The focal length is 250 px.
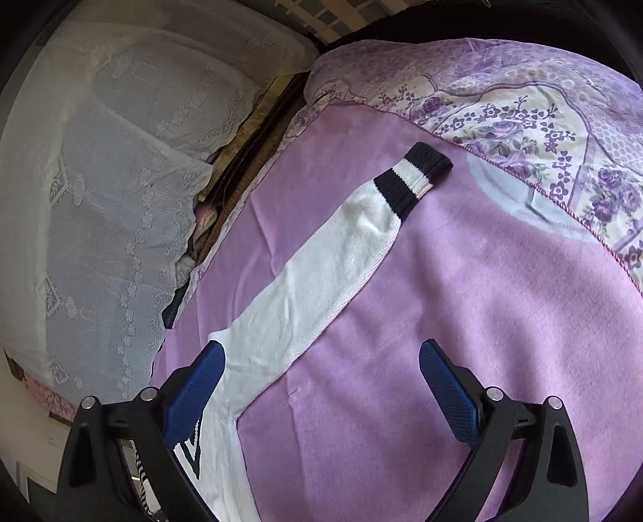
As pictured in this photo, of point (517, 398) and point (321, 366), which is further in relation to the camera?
point (321, 366)

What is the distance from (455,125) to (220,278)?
440 mm

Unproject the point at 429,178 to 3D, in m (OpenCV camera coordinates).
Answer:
(0.079, -0.071, 0.161)

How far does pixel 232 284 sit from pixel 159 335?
62.1cm

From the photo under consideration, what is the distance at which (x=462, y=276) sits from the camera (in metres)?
0.123

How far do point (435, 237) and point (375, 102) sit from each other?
9.48 inches

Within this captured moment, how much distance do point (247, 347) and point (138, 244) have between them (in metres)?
0.594

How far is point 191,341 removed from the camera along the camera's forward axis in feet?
1.611

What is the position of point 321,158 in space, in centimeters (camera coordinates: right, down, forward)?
(-0.2, -15.8, 31.1)

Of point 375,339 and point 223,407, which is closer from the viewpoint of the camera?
point 375,339

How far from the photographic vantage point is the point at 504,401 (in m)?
0.057

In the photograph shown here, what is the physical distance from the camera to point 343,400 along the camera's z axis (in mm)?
148

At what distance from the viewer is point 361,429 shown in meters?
0.128

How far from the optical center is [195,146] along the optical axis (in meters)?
0.498

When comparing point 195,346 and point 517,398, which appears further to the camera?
point 195,346

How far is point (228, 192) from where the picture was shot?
61.3 cm

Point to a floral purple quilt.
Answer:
(543,113)

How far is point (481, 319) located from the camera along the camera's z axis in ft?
0.346
